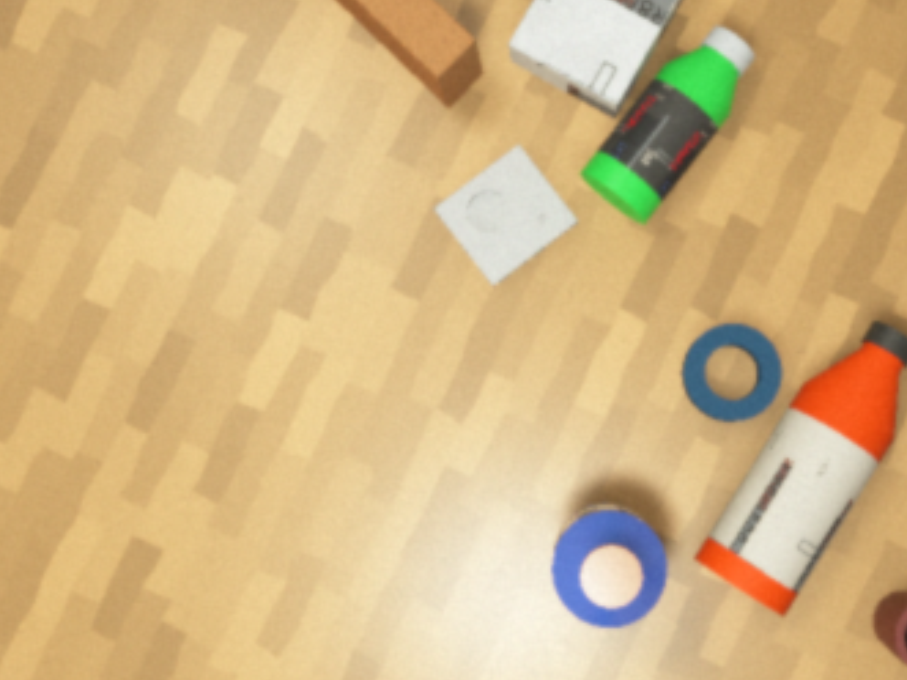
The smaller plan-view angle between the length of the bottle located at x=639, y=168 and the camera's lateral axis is 52 degrees.
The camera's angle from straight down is 6 degrees.
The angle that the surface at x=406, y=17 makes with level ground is 1 degree.
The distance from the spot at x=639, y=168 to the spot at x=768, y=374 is 139 millimeters.
